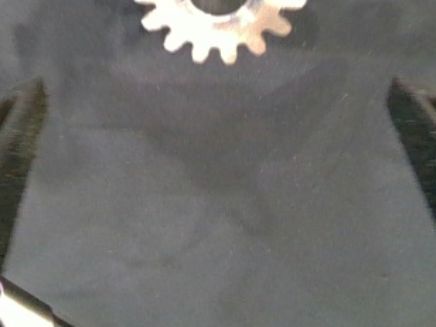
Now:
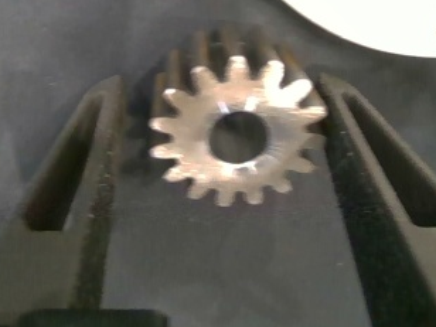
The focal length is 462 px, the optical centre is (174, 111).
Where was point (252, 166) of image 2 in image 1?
[230, 20]
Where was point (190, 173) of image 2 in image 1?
[168, 21]
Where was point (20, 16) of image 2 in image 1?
out of view
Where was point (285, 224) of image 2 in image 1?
[251, 105]
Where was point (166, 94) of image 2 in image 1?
out of view
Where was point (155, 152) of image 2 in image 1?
out of view
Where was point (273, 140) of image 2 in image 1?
out of view
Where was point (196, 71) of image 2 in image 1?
out of view
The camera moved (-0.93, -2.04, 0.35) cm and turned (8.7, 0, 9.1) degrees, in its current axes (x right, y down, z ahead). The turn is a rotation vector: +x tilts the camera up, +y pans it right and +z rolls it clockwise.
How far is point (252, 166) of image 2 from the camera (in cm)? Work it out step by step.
Match in image 1: (230, 20)
Lens distortion: small
Without the rotation = (230, 20) rotated by (-8.7, 0, -9.1) degrees = (220, 83)
Parallax in y = 83 - 166 = -83 px
Pixels from centre = 83 - 111 = -28 px
Depth = (focal length · move down - pixels from centre · move ahead) / parallax = (462 · (-2.04) - (-28) · 0.35) / (-83) = (-942.48 - (-9.8)) / (-83) = -932.68 / (-83) = 11.2 cm
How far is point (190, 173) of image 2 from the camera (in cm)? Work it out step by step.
Match in image 1: (168, 21)
Lens distortion: small
Without the rotation = (168, 21) rotated by (-8.7, 0, -9.1) degrees = (160, 94)
Parallax in y = 94 - 173 = -79 px
Pixels from centre = 94 - 111 = -17 px
Depth = (focal length · move down - pixels from centre · move ahead) / parallax = (462 · (-2.04) - (-17) · 0.35) / (-79) = (-942.48 - (-5.95)) / (-79) = -936.53 / (-79) = 11.9 cm
